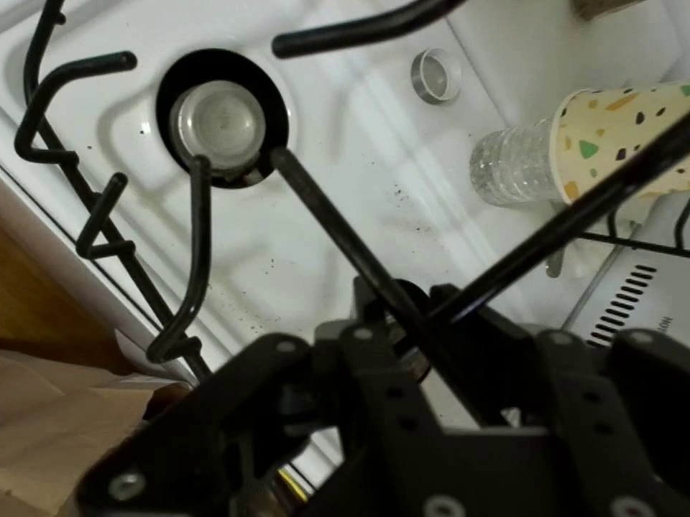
point (55, 286) distance from point (389, 44) (mm): 982
lens-to-point (55, 286) distance (mm): 1117
point (539, 209) depth (from camera) (mm): 536
farther from camera (point (566, 345) vs point (389, 44)): point (389, 44)
range to point (204, 393) (mm): 102
